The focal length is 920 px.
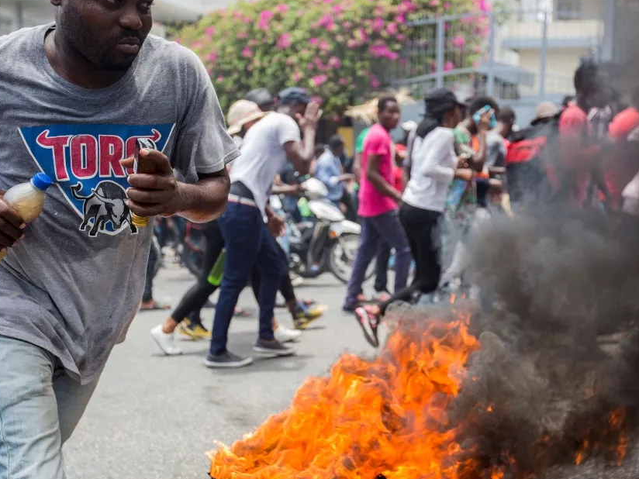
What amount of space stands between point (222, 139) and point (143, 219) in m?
0.45

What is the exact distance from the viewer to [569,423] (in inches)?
137

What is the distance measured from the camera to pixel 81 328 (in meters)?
2.58

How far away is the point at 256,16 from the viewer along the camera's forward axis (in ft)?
71.5

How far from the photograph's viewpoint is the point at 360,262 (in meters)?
9.01

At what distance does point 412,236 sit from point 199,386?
2330 millimetres

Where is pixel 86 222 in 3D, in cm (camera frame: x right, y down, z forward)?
(-64, -5, 258)

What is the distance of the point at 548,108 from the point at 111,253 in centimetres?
587

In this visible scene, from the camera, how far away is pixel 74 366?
8.43ft

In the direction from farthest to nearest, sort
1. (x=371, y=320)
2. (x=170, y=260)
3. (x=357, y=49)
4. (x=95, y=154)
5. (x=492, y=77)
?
(x=357, y=49) > (x=170, y=260) > (x=492, y=77) > (x=371, y=320) > (x=95, y=154)

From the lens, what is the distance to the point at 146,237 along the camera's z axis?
2.76m

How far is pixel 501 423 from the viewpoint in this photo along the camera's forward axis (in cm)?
331

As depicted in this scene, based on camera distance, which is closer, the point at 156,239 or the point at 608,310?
the point at 608,310

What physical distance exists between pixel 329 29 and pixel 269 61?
1.80 m

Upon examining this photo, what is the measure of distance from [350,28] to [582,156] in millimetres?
16309

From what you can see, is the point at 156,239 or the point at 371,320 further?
the point at 156,239

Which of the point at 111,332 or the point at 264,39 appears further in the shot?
the point at 264,39

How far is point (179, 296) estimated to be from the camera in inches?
437

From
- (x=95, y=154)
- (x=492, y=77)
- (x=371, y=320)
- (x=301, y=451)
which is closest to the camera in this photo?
(x=95, y=154)

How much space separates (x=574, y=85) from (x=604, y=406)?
5.70 feet

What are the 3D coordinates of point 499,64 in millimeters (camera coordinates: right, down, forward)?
(1401, -1360, 7125)

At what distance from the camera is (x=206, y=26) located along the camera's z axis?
23.2m

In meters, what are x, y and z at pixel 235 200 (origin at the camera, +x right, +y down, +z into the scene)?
(-0.59, -0.27, 6.52)
